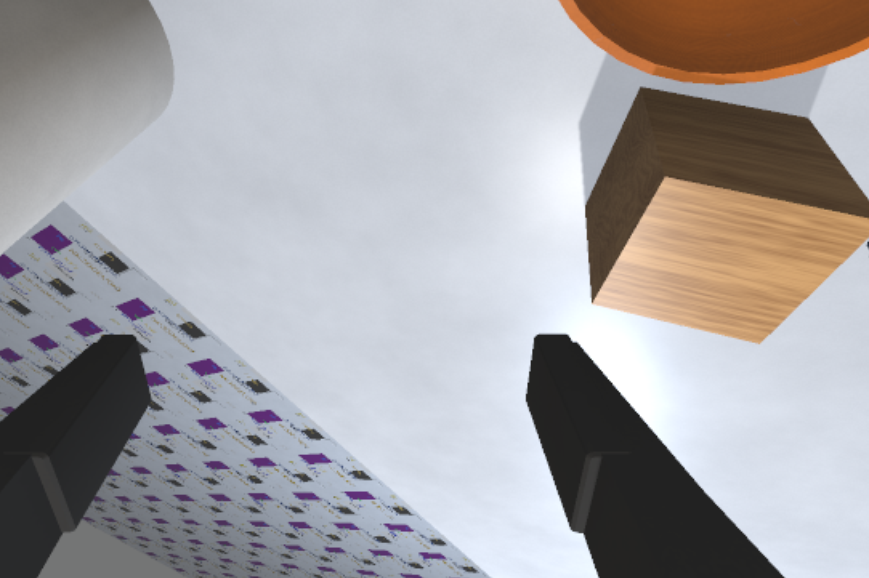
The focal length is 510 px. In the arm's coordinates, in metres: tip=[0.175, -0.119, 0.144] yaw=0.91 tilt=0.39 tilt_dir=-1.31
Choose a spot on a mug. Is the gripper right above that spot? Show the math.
Mug: pixel (0, 80)
Going straight down, the gripper lands at: (438, 90)
Error right in the picture ≈ -0.112 m
Error up in the picture ≈ 0.025 m
Picture right, in the arm's axes = (cos(yaw), sin(yaw)) = (cos(0.91), sin(0.91)) = (0.614, 0.790)
Picture up, in the arm's axes = (-sin(yaw), cos(yaw)) = (-0.790, 0.614)
Move = error right × picture right + error up × picture up = -0.112 × (0.614, 0.790) + 0.025 × (-0.790, 0.614) = (-0.089, -0.073) m
Target = tip + move = (0.175, -0.119) + (-0.089, -0.073) = (0.086, -0.192) m
Distance to move = √((-0.089)² + (-0.073)²) = 0.115 m
Lined up (within 0.02 m)? 0.115 ≥ 0.02, so no
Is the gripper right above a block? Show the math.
Block: pixel (719, 215)
Going straight down, the gripper lands at: (438, 90)
Error right in the picture ≈ 0.084 m
Error up in the picture ≈ -0.001 m
Picture right, in the arm's axes = (cos(yaw), sin(yaw)) = (cos(0.91), sin(0.91)) = (0.614, 0.790)
Picture up, in the arm's axes = (-sin(yaw), cos(yaw)) = (-0.790, 0.614)
Move = error right × picture right + error up × picture up = 0.084 × (0.614, 0.790) + (-0.001) × (-0.790, 0.614) = (0.052, 0.066) m
Target = tip + move = (0.175, -0.119) + (0.052, 0.066) = (0.227, -0.053) m
Distance to move = √(0.052² + 0.066²) = 0.084 m
Lined up (within 0.02 m)? 0.084 ≥ 0.02, so no
